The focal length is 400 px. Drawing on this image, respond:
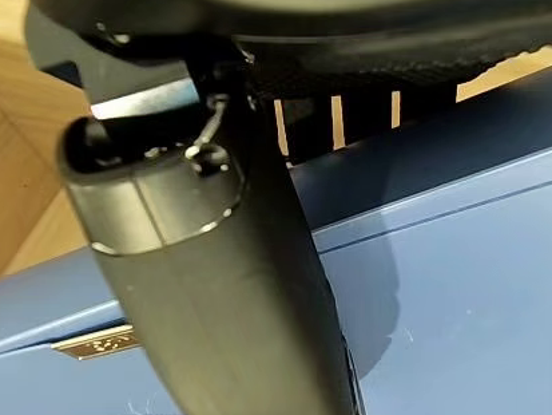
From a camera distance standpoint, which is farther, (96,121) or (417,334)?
(417,334)

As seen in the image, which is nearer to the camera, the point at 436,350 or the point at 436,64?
the point at 436,64

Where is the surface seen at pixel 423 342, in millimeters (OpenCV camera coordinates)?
(38, 35, 103)

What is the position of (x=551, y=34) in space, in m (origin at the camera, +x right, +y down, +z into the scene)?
(0.038, -0.024, 0.052)

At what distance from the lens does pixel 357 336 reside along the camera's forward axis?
0.337ft

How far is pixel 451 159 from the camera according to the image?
3.23 inches

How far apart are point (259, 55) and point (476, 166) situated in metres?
0.048

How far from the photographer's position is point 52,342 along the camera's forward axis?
114mm

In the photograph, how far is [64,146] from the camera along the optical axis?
0.209ft

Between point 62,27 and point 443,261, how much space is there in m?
0.083

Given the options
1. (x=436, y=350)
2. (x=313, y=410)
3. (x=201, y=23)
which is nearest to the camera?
(x=201, y=23)

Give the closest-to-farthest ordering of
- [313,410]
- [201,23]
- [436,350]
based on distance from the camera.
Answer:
[201,23] < [313,410] < [436,350]

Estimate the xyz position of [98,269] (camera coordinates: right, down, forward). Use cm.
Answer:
(-4.8, 1.7, 11.7)

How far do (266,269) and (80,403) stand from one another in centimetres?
10.1

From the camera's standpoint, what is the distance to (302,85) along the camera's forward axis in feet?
0.242

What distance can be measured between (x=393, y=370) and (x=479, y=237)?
0.155 feet

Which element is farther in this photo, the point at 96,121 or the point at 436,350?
the point at 436,350

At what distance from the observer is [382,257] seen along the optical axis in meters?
0.088

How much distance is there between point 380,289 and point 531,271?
1.37 inches

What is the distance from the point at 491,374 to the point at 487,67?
84 millimetres

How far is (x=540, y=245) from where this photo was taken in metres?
0.084

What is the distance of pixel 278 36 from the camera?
5.4cm

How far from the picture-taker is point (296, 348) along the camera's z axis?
0.228 feet
